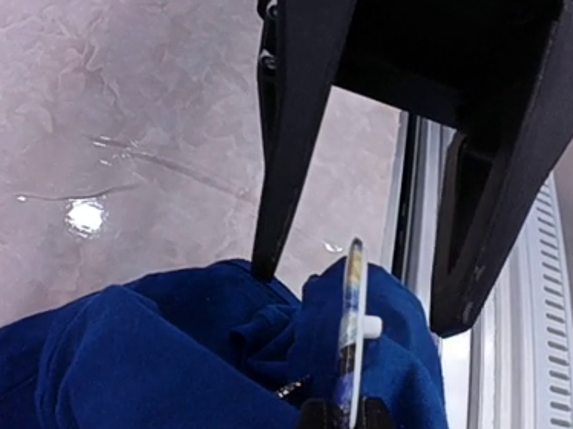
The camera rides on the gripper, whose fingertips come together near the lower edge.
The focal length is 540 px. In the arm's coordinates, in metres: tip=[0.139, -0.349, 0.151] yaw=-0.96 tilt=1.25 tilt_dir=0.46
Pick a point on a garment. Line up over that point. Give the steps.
Garment: at (126, 400)
Going straight down, the gripper lands at: (333, 422)
Error right in the image ≈ -0.036 m
Error up in the image ≈ 0.011 m
Image right, in the arm's axes = (cos(yaw), sin(yaw)) = (cos(-0.96), sin(-0.96)) = (0.574, -0.819)
Image up, in the arm's axes = (-sin(yaw), cos(yaw)) = (0.819, 0.574)
Move = error right * image right + error up * image up = -0.036 * (0.574, -0.819) + 0.011 * (0.819, 0.574) = (-0.012, 0.036) m
New position = tip + move = (0.139, -0.349) + (-0.012, 0.036) = (0.127, -0.313) m
Distance to move = sqrt((-0.012)^2 + 0.036^2) = 0.038 m
Lined up already (within 0.02 m)? 0.038 >= 0.02, so no
